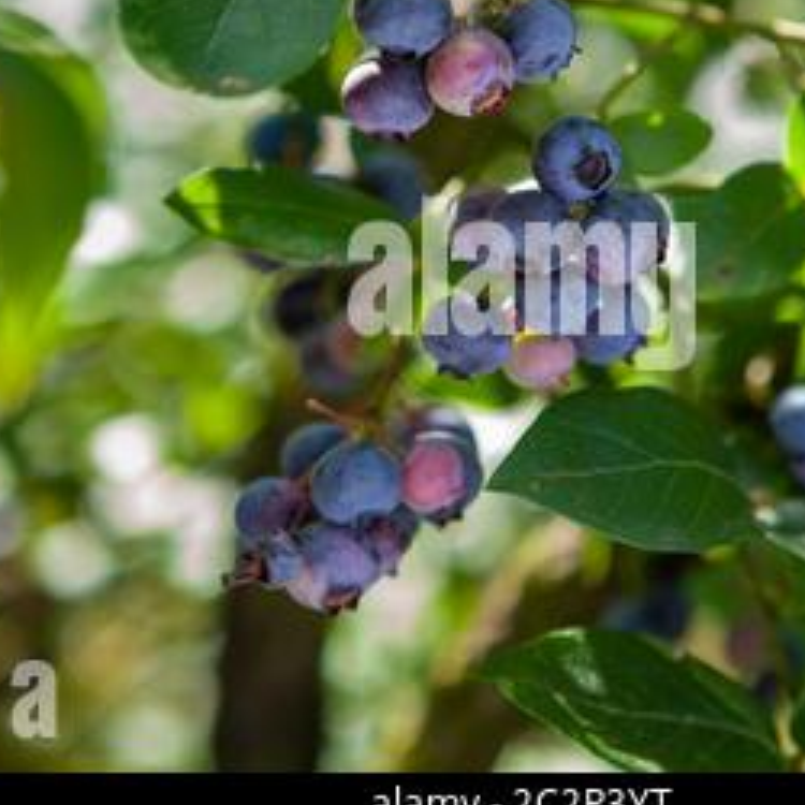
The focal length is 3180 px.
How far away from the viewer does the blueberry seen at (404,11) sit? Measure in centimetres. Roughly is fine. It's 42 centimetres away.
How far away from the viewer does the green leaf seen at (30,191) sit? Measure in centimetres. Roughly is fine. It's 48 centimetres away.
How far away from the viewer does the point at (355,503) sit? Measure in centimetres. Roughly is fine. It's 45 centimetres away.
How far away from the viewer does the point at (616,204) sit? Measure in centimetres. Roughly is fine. It's 44 centimetres away.
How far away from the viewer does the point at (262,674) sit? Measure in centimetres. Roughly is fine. It's 67 centimetres away.
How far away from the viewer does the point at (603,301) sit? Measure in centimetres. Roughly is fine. It's 44 centimetres away.
